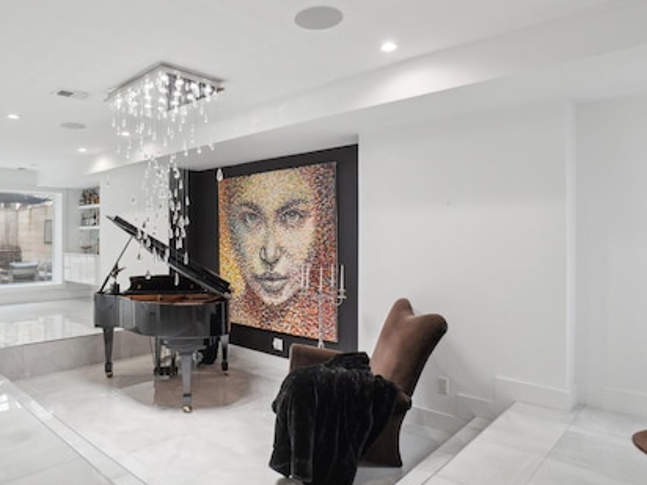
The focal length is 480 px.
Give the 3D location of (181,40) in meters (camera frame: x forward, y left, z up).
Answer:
(3.08, 0.95, 1.34)

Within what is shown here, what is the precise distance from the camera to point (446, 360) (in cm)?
415

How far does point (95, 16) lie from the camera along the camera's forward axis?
8.83ft

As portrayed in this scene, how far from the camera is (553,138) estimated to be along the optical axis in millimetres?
3699

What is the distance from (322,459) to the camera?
2937mm

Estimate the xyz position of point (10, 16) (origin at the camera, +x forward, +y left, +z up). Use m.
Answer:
(2.64, 1.87, 1.35)

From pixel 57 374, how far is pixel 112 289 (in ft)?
4.05

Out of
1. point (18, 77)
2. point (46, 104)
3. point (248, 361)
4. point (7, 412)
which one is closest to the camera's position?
point (7, 412)

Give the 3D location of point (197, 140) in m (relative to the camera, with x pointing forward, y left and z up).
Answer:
(5.32, 1.46, 1.17)

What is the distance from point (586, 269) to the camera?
388cm

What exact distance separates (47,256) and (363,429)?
874cm

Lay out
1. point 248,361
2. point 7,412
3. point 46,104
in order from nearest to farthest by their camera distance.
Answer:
point 7,412, point 46,104, point 248,361

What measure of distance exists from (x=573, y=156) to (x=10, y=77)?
14.7ft

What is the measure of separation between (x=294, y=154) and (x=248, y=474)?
3.61 m

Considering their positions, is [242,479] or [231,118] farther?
[231,118]

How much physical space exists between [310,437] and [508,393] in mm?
1742

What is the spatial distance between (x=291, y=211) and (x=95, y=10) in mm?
3229

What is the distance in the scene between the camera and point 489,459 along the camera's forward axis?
282cm

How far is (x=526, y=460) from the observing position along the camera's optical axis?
2.84 metres

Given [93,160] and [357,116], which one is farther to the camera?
[93,160]

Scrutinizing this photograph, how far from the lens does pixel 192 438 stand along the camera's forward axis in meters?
3.77

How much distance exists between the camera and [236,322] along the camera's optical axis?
6.24 metres

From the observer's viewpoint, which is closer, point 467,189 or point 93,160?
point 467,189
